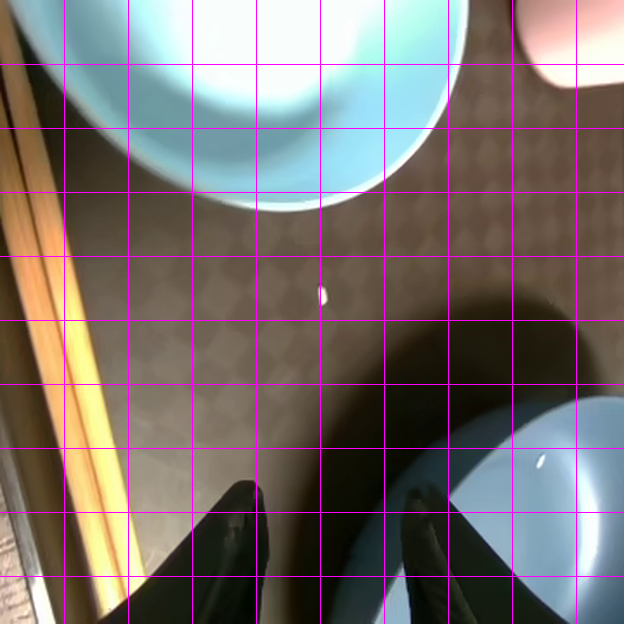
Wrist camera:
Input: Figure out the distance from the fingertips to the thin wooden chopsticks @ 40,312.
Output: 4.2 inches.
